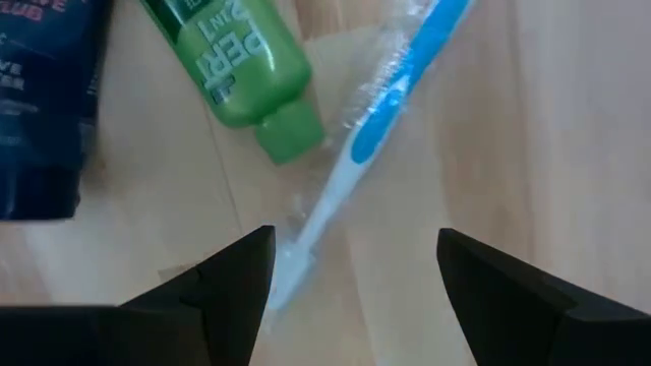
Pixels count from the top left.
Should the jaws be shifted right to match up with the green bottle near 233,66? no
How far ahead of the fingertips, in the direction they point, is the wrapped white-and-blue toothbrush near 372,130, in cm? 2.4 cm ahead.
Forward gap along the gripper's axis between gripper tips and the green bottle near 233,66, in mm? 14 mm along the approach axis.
